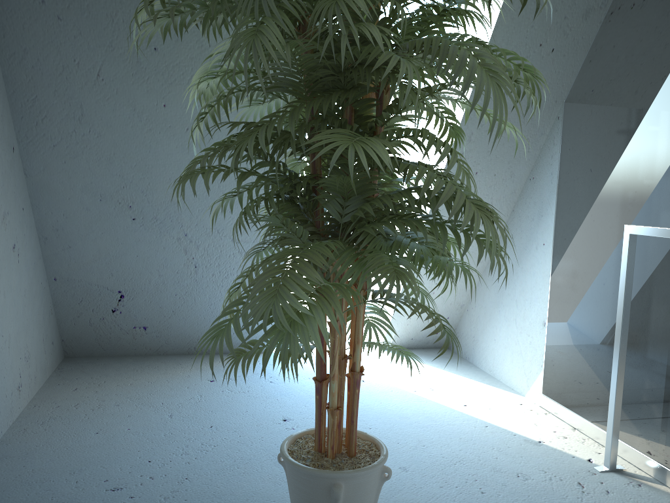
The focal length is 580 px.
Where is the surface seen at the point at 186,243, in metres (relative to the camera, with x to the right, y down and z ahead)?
(-0.70, -0.04, 2.72)

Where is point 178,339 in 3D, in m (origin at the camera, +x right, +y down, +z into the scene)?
(-0.86, 0.48, 3.17)

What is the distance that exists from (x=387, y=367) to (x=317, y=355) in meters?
1.75

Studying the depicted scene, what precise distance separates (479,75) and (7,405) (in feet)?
6.81

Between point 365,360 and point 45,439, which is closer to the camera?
point 45,439

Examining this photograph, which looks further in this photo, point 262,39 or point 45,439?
point 45,439

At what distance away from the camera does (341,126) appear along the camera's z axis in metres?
1.45

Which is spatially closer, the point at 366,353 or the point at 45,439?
the point at 45,439

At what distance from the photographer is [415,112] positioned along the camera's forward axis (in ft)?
3.99

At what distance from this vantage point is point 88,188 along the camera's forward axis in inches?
95.7

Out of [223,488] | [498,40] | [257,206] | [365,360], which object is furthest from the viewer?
[365,360]

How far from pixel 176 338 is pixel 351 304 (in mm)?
2245

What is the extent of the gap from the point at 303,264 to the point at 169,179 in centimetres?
153

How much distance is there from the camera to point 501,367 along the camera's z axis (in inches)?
118

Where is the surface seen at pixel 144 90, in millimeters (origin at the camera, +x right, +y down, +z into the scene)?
(-715, -604, 2183)

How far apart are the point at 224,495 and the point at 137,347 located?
159cm

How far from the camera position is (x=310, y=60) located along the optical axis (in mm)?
1303

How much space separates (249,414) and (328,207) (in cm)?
136

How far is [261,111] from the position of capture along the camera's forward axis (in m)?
1.72

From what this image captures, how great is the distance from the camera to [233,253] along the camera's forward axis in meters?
2.81

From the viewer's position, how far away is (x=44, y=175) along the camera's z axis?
2.36 meters

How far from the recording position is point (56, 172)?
2.36 meters

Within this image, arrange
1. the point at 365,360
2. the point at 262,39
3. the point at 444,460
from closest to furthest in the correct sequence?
the point at 262,39
the point at 444,460
the point at 365,360
